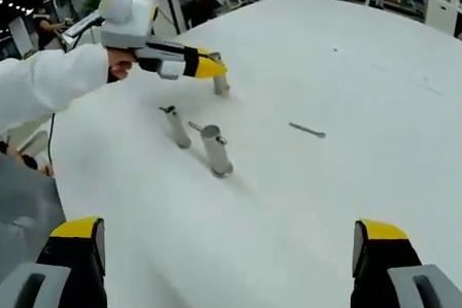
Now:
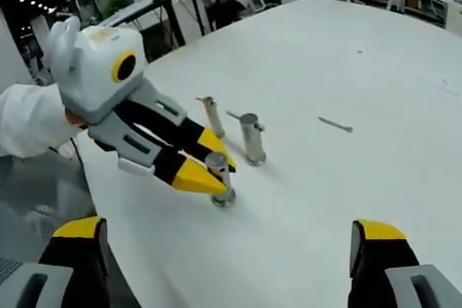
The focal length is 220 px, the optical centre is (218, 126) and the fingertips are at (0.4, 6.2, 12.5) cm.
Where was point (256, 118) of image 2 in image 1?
[218, 131]
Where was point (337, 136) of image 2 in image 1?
[309, 142]
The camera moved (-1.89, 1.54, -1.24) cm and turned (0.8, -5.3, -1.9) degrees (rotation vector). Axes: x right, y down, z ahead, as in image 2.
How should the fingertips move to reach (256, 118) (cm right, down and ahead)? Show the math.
Same point in image 1: (218, 131)
Lens distortion: small
With the camera's turn undone = (218, 131) rotated by (-0.8, 5.3, 1.9) degrees = (238, 134)
Parallax in x = 238 - 256 = -18 px
Pixels from centre = 238 - 218 = 20 px
Depth = (focal length * move right - pixels from centre * move ahead) / parallax = (220 * (-1.89) - 20 * (-1.24)) / (-18) = (-415.8 - (-24.8)) / (-18) = -391 / (-18) = 21.7 cm
Right of the camera = (x - centre x) * depth / focal length = (256 - 218) * 21.7 / 220 = 3.7 cm
Down from the camera = (y - centre y) * depth / focal length = (118 - 126) * 21.7 / 220 = -0.8 cm
From the fingertips = (right, down, depth) - fingertips = (3.7, -0.8, 21.7) - (0.4, 6.2, 12.5) = (3.3, -7.0, 9.2) cm
Is that point where the fingertips would close? no
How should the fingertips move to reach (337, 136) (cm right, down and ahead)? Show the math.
Same point in image 1: (309, 142)
Lens distortion: too large to triangulate
Depth by eye ≈ 25.7 cm
Right of the camera ≈ 15.5 cm
Down from the camera ≈ 1.2 cm
From the fingertips = (right, down, depth) - fingertips = (15.5, 1.2, 25.7) - (0.4, 6.2, 12.5) = (15.1, -5.0, 13.2) cm
Is that point where the fingertips would close? no
